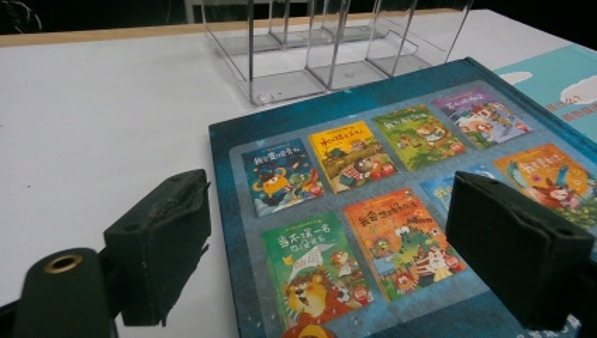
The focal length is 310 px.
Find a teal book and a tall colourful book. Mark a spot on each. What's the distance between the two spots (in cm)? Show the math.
Teal book: at (554, 76), depth ≈ 23.2 cm
Tall colourful book: at (413, 259), depth ≈ 14.8 cm
Difference across the image ≈ 18.0 cm
Depth difference = 23.2 − 14.8 = 8.4 cm
Total distance = √(difference across the image² + depth difference²) = √(18.0² + 8.4²) = 19.9 cm
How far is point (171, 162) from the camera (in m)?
0.21
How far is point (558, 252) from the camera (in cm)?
6.3
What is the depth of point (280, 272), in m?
0.15
